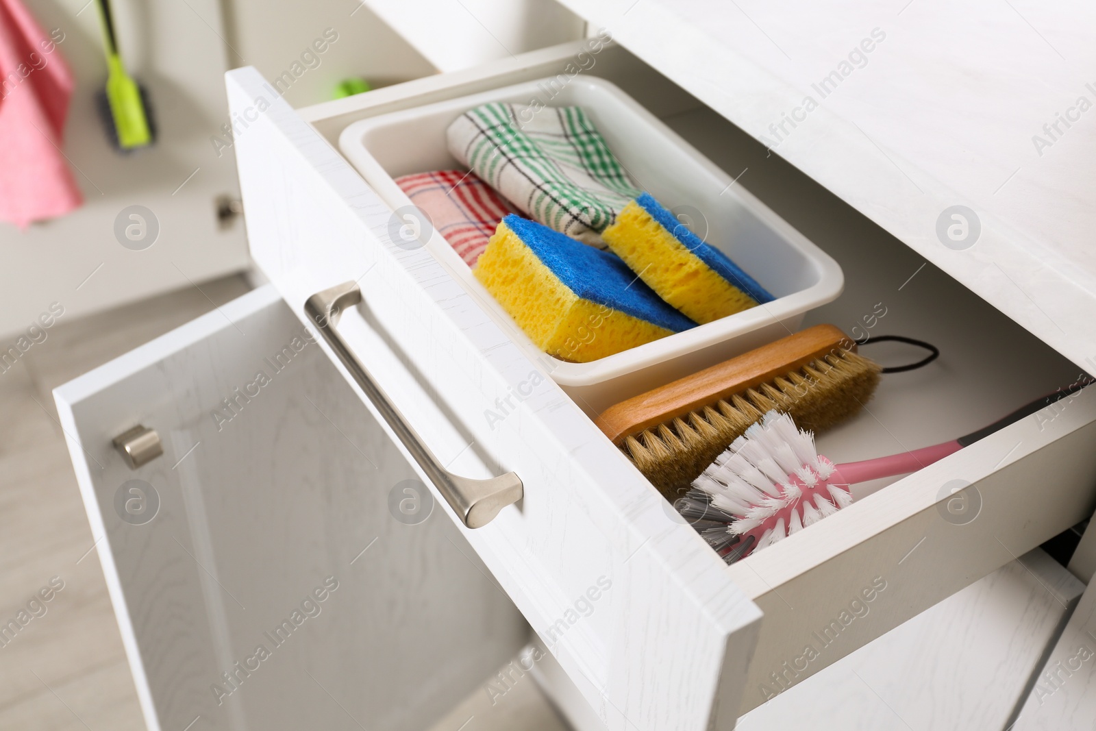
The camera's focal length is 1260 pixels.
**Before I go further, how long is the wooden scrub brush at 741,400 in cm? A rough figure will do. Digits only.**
18

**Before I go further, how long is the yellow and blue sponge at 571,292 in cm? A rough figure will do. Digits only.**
11

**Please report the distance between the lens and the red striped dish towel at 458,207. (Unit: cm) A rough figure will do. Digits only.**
82

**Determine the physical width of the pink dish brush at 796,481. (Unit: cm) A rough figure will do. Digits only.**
6

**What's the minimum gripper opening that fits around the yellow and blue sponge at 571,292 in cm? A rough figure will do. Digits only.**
6

